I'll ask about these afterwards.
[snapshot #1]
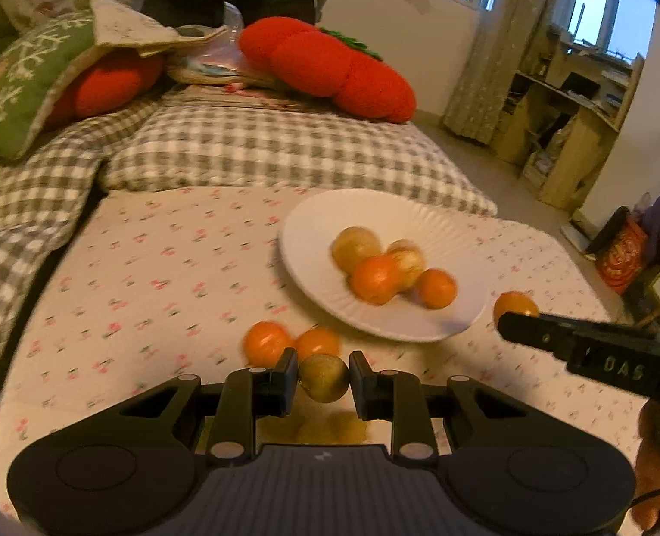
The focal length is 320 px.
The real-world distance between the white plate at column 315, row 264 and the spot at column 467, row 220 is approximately 295 millimetres.
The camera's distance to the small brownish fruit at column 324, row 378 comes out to 131 millimetres.
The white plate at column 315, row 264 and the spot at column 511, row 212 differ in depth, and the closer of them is the white plate at column 315, row 264.
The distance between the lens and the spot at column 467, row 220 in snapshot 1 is 464 millimetres.
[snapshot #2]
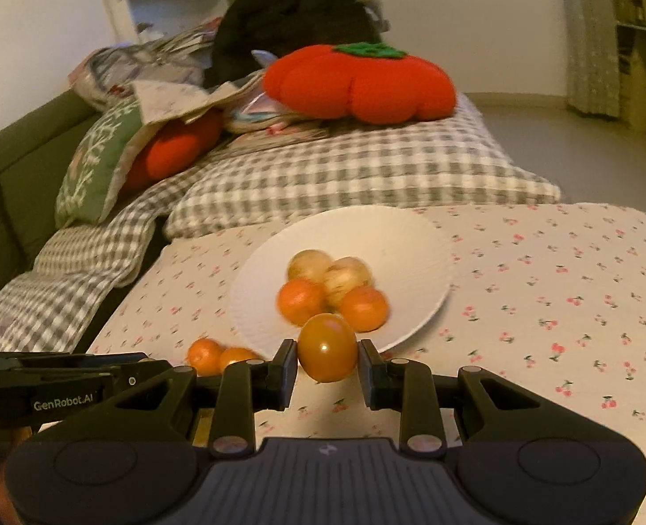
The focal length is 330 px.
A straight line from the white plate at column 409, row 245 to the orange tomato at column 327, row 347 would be 206 millimetres long.
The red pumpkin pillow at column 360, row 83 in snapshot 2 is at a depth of 454 millimetres.
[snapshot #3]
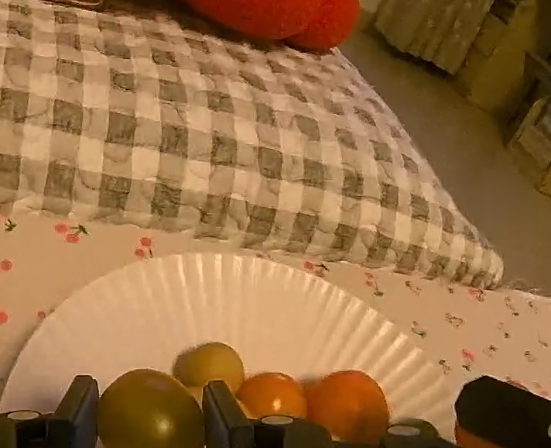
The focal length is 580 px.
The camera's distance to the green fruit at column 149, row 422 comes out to 137 millimetres.
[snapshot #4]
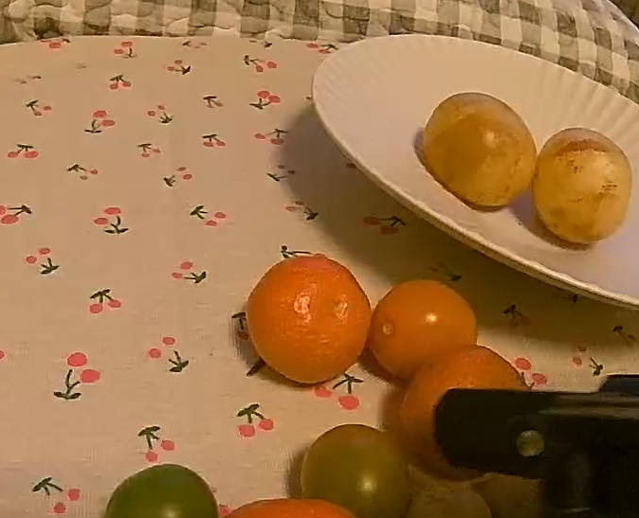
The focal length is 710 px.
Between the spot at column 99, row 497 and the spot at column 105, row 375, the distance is 43 millimetres.
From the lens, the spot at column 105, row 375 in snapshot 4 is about 202 millimetres away.
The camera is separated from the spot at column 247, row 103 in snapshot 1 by 472 millimetres.
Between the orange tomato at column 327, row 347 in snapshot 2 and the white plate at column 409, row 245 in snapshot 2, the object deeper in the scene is the white plate.
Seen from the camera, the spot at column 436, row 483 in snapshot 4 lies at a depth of 183 millimetres.
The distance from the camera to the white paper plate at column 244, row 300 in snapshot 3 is 261 millimetres.
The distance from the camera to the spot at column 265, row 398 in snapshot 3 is 221 millimetres.
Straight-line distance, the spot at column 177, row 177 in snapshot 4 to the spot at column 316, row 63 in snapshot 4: 135 millimetres.
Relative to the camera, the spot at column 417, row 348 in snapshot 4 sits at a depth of 213 millimetres.
